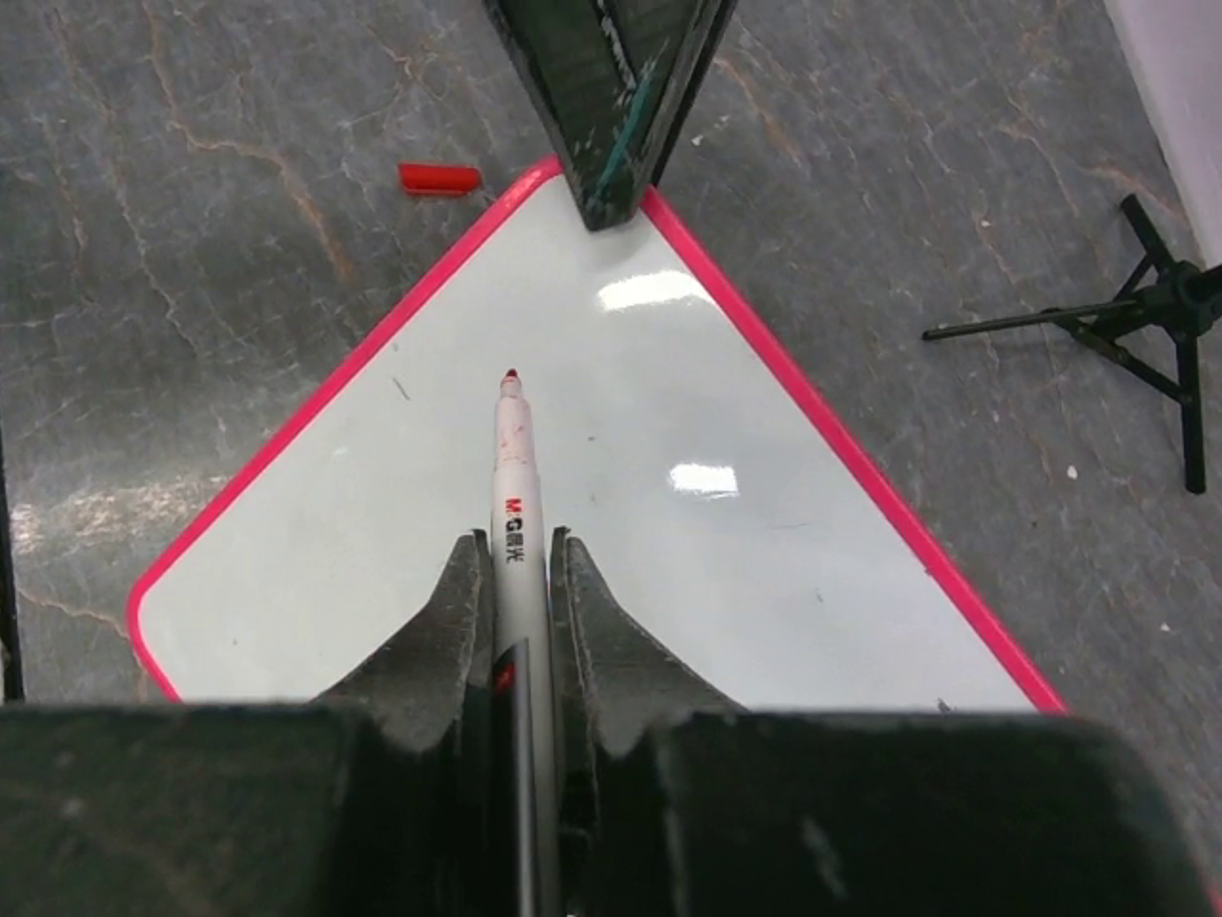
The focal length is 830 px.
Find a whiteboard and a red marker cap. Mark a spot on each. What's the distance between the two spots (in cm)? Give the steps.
Whiteboard: pixel (728, 554), depth: about 23.8 cm
Red marker cap: pixel (442, 178), depth: about 43.5 cm
Difference across the image: about 20.5 cm
Depth difference = 43.5 - 23.8 = 19.7 cm
Total distance = sqrt(difference across the image^2 + depth difference^2) = sqrt(20.5^2 + 19.7^2) = 28.4 cm
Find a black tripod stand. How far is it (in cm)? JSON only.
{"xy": [1165, 306], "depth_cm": 42.6}
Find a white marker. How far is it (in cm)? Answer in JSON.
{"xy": [510, 459], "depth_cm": 16.4}
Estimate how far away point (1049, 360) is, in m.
0.48
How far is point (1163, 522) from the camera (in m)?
0.47
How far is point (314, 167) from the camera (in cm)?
43.1
